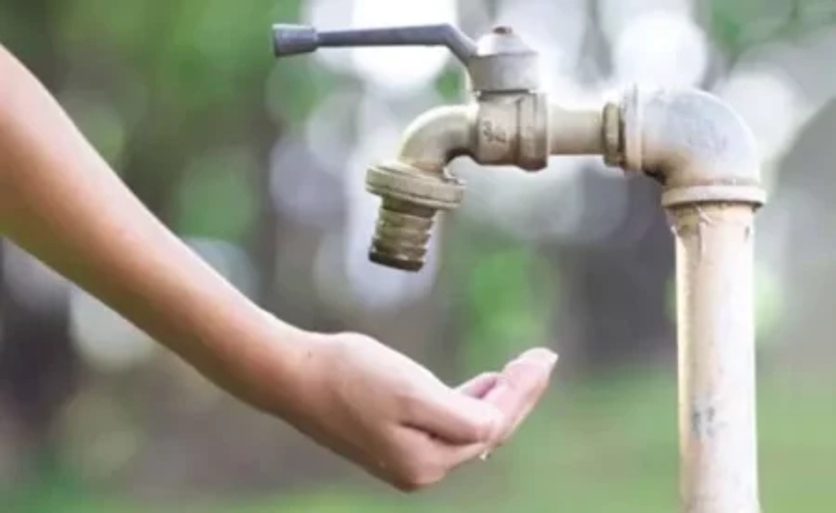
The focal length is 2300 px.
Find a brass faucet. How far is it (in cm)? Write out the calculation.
Position in the image: (456, 129)
Endpoints: (366, 173), (597, 110)
Span in the image = sqrt((597 - 366)**2 + (173 - 110)**2) = 239 px
Actual span ~ 7.7 cm
Distance = focal length * actual span / span in the image = 2300 * 7.7 / 239 = 74.1 cm
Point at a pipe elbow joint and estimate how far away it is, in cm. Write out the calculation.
Position in the image: (690, 147)
Endpoints: (621, 106), (764, 194)
Span in the image = sqrt((764 - 621)**2 + (194 - 106)**2) = 168 px
Actual span ~ 5.4 cm
Distance = focal length * actual span / span in the image = 2300 * 5.4 / 168 = 73.9 cm
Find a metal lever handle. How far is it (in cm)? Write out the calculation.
Position in the image: (370, 38)
Endpoints: (274, 38), (474, 43)
Span in the image = sqrt((474 - 274)**2 + (43 - 38)**2) = 200 px
Actual span ~ 6.4 cm
Distance = focal length * actual span / span in the image = 2300 * 6.4 / 200 = 73.6 cm
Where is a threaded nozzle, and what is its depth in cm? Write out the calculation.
Position in the image: (402, 235)
Endpoints: (392, 266), (411, 203)
Span in the image = sqrt((411 - 392)**2 + (266 - 203)**2) = 66 px
Actual span ~ 2.1 cm
Distance = focal length * actual span / span in the image = 2300 * 2.1 / 66 = 73.2 cm
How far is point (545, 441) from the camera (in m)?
1.112
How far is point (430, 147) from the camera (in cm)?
74.4
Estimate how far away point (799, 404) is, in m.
1.088
